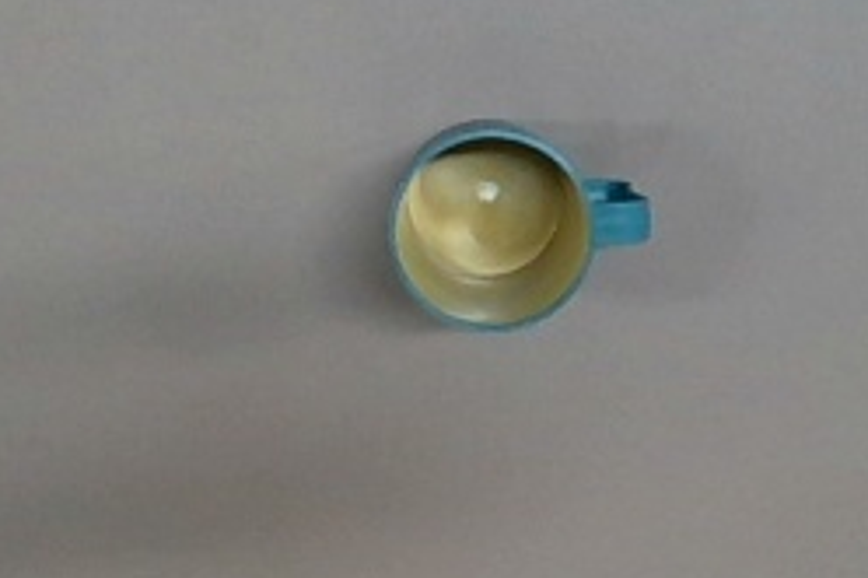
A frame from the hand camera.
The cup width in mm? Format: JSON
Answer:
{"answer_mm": 94}
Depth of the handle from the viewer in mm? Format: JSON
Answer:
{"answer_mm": 599}
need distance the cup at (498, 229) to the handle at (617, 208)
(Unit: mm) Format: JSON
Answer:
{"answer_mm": 56}
